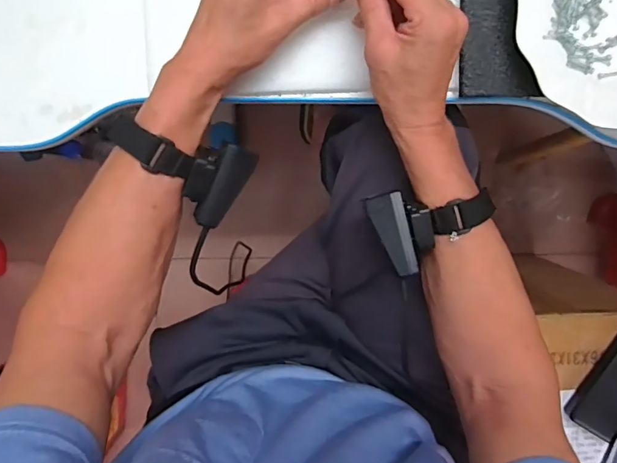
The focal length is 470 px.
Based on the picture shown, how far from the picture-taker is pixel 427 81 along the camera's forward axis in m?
0.338

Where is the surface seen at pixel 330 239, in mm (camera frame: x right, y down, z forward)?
(25, 8, 495)

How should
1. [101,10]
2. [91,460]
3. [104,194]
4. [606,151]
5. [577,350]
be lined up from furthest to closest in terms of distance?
1. [606,151]
2. [577,350]
3. [101,10]
4. [104,194]
5. [91,460]

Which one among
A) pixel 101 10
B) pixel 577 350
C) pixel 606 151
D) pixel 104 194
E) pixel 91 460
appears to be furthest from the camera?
pixel 606 151

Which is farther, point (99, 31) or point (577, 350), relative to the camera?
point (577, 350)

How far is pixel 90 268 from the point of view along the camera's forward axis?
35.2 cm

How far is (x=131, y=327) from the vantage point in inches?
14.84

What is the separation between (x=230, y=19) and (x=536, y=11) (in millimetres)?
241

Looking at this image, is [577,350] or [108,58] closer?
[108,58]

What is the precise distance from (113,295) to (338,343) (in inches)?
8.74

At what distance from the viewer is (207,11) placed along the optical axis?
0.348m

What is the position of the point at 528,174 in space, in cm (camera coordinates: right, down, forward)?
(49.3, -12.8, 101.5)

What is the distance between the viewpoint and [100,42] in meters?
0.418

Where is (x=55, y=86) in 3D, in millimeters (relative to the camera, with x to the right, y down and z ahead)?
(-216, -126, 426)

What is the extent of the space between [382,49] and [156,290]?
25.5 cm

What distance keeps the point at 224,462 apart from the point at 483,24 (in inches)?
15.15

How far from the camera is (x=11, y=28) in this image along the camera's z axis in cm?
42.2

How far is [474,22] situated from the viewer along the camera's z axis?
1.261 feet

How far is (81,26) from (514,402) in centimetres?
46.7

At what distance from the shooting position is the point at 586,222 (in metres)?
1.049

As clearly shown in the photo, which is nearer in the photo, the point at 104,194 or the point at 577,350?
the point at 104,194

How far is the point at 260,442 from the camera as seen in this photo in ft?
1.125

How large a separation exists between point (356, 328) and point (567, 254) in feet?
2.608
